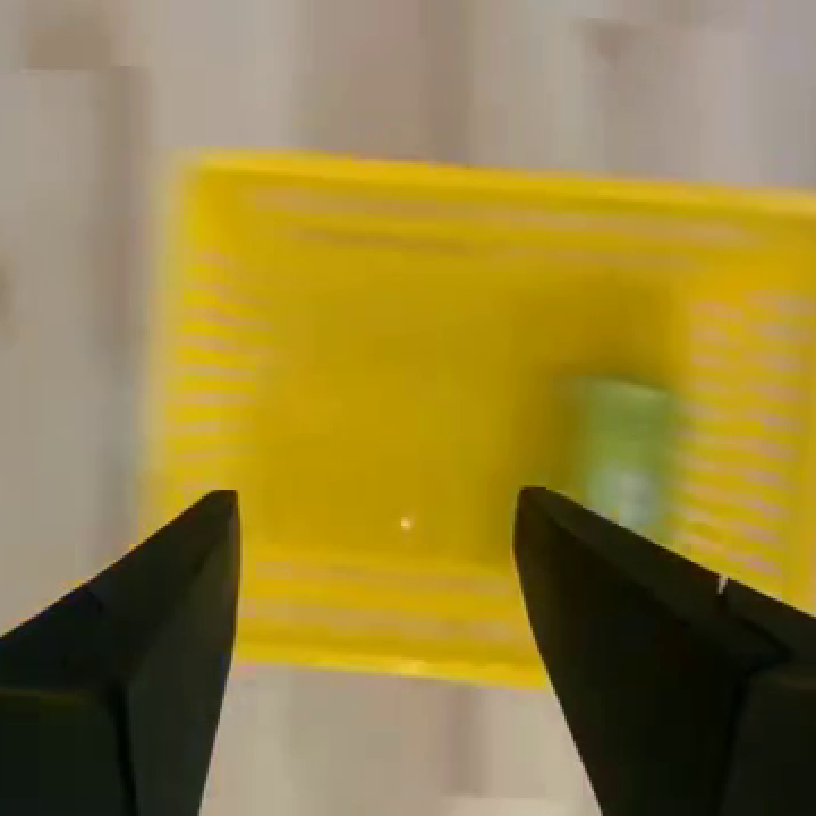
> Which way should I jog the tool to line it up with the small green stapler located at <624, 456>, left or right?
Right.
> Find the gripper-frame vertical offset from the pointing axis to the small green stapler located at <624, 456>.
Down 27 mm.
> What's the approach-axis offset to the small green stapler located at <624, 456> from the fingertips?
85 mm.
